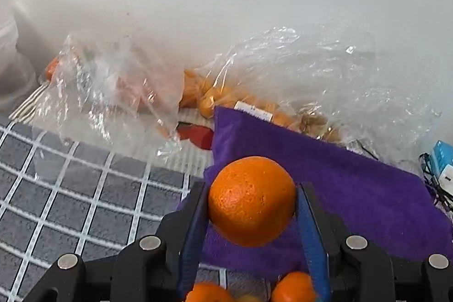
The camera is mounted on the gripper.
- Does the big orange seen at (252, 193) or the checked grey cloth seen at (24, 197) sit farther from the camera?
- The checked grey cloth.
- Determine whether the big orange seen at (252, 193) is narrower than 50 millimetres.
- yes
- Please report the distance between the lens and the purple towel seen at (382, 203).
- Somewhere near 377 millimetres.
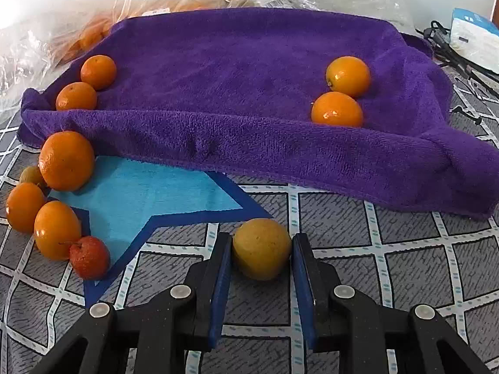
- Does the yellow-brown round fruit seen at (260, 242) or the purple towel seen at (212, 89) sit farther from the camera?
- The purple towel.
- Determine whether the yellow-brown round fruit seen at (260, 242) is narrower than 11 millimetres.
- no
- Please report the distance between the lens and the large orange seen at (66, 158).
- Somewhere near 139 millimetres.
